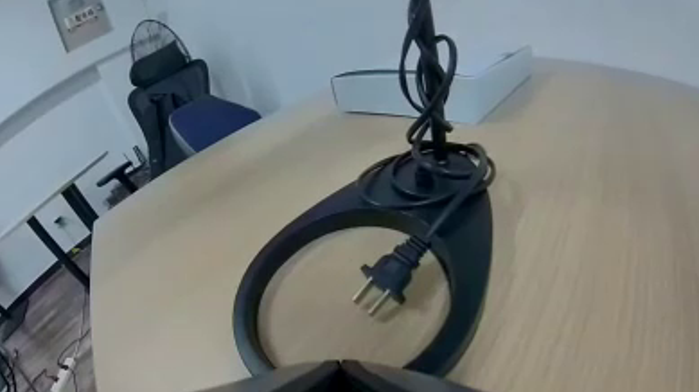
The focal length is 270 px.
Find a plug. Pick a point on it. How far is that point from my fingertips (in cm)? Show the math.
Where the fingertips would meet: pixel (329, 361), depth ≈ 10.7 cm
Plug: pixel (390, 274), depth ≈ 14.1 cm
Forward = object depth - fingertip depth = 14.1 - 10.7 = 3.4 cm
Right of the fingertips ≈ 3.0 cm
Down from the fingertips ≈ -3.2 cm
Distance = √(forward² + right² + down²) = √(3.4² + 3.0² + (-3.2)²) = 5.5 cm
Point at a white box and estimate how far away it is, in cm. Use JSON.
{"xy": [478, 89], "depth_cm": 27.2}
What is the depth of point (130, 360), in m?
0.160
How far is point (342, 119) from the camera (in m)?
0.422
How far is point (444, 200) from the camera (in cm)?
17.0
